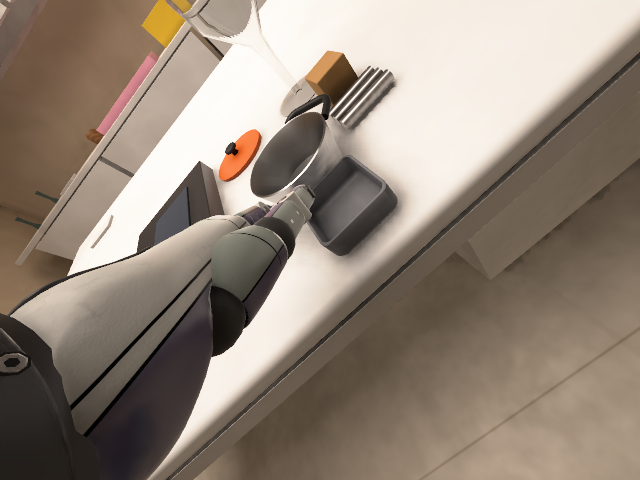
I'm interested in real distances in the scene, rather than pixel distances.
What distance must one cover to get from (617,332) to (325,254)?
81.9 centimetres

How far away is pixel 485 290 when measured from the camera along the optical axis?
846 mm

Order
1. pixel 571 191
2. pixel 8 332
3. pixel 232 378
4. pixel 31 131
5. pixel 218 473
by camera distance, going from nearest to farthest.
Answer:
pixel 8 332 → pixel 232 378 → pixel 571 191 → pixel 218 473 → pixel 31 131

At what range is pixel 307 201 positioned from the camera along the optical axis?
0.516 feet

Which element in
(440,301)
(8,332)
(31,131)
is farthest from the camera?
(31,131)

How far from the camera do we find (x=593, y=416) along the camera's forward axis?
1.989 ft

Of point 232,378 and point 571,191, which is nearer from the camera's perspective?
point 232,378

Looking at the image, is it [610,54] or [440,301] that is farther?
[440,301]

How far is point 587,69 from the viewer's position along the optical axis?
0.20 meters

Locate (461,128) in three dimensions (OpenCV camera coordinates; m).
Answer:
(0.128, -0.101, 0.241)

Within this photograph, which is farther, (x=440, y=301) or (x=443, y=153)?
(x=440, y=301)

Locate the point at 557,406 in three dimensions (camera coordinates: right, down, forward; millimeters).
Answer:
(576, 404, 647)

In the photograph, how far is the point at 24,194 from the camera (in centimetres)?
278.3

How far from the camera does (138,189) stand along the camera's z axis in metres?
1.11

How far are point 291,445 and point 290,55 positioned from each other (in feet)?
4.22

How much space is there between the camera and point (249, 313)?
0.09 metres

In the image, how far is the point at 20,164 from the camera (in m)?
2.63

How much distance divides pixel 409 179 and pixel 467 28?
0.20m

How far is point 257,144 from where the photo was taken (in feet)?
1.66

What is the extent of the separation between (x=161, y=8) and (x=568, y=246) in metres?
2.77

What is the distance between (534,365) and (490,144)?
2.506 ft

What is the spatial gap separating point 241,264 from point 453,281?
97.0 cm

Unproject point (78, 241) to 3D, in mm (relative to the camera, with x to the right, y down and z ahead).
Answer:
(-2157, 13, 2382)
